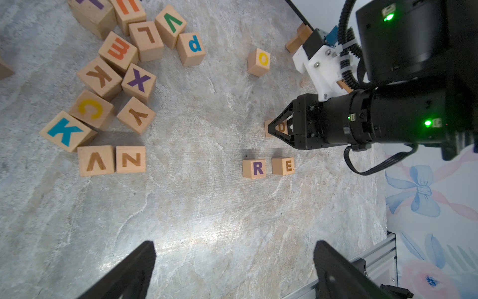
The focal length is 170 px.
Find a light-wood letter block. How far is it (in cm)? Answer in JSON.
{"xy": [130, 155], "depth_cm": 19.5}
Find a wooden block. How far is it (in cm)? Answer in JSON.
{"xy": [65, 131], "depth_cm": 16.9}
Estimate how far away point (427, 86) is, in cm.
13.8
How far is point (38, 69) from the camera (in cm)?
18.1
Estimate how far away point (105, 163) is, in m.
0.18
